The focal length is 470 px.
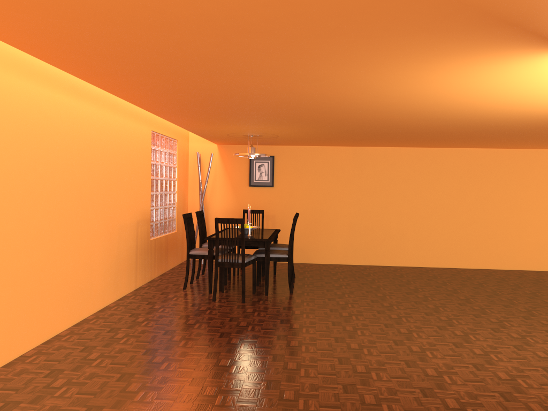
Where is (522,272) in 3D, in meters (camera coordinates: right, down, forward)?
(3.41, 0.92, 6.53)

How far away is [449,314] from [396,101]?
6.71 feet

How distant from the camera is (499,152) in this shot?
6701 millimetres

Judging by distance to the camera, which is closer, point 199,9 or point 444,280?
point 199,9

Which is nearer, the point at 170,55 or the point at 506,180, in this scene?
the point at 170,55

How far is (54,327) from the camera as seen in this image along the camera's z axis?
3.40 meters

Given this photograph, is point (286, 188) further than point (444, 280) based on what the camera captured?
Yes

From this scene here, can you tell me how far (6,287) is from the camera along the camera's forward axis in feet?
9.32

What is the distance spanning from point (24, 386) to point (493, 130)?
4.51 m

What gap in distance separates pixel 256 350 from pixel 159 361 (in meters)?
0.64

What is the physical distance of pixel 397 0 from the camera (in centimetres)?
156

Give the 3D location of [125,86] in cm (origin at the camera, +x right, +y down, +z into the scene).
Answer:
(-95, -75, 302)

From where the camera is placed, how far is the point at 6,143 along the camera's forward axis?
2810 mm

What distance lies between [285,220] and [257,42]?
16.4 ft

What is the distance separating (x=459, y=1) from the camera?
1557 mm

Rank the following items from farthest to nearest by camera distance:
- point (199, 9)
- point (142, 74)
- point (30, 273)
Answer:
point (30, 273)
point (142, 74)
point (199, 9)

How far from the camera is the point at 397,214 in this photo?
22.4 feet

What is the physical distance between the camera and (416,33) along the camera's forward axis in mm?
1890

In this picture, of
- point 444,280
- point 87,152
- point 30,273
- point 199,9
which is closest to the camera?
point 199,9

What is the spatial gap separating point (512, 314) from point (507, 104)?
1.99m

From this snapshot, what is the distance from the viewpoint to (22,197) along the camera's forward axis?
9.78ft

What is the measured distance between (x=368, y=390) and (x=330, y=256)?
14.3 ft

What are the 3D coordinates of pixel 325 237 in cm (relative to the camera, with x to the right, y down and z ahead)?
(75, 46, 692)
